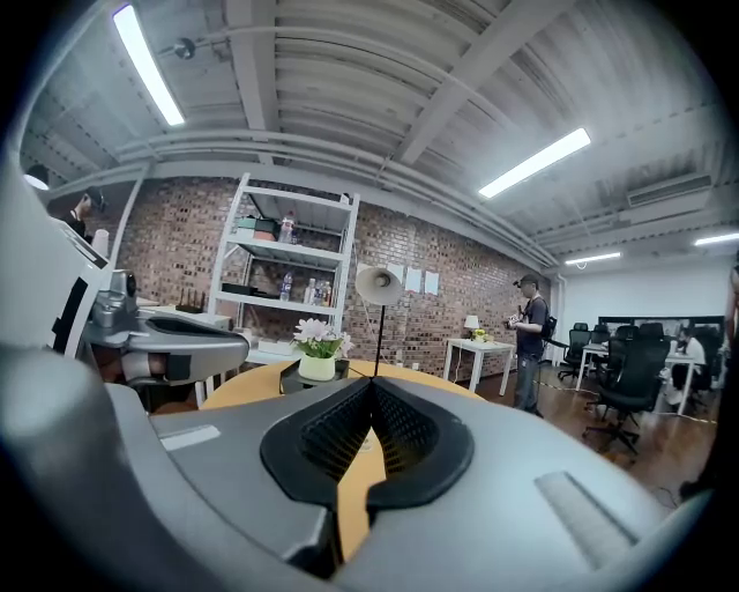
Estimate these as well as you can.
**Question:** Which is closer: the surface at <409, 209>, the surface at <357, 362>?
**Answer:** the surface at <357, 362>

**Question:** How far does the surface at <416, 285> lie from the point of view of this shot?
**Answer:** about 215 cm

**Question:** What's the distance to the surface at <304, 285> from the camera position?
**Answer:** about 175 cm

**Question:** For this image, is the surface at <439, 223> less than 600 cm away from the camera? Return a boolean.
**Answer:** true

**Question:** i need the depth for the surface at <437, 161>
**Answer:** about 179 cm

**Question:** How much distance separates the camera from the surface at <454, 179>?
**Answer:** about 204 cm

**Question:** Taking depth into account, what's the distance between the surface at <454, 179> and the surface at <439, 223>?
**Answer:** about 66 cm

